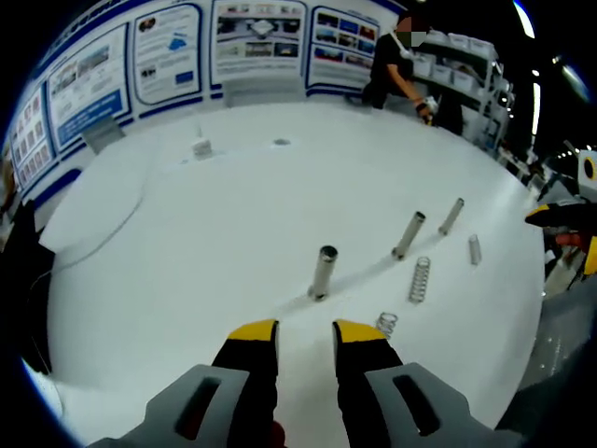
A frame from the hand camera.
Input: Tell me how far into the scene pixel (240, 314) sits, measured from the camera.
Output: About 0.145 metres from the camera.
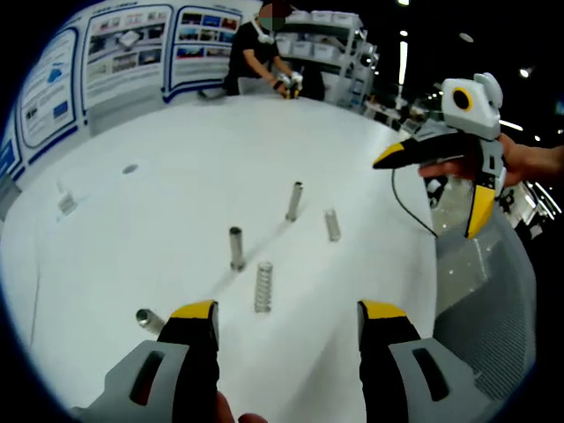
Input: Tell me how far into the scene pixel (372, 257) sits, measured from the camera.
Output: About 0.234 metres from the camera.
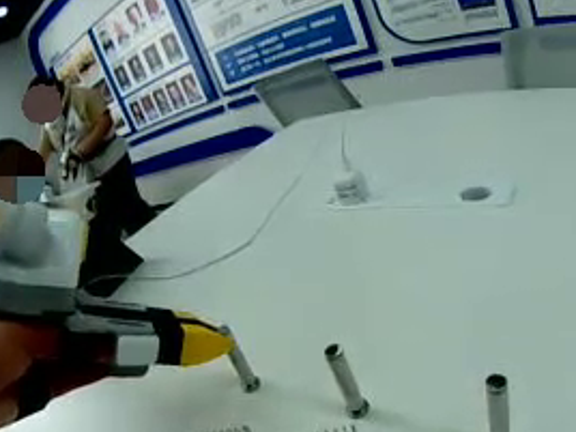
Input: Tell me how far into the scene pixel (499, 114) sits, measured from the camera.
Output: About 0.795 metres from the camera.
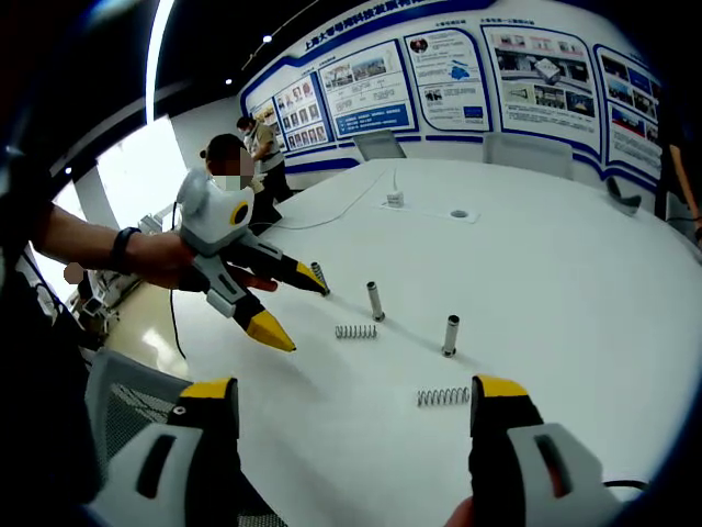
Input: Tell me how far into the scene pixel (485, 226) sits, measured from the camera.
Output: About 0.423 metres from the camera.
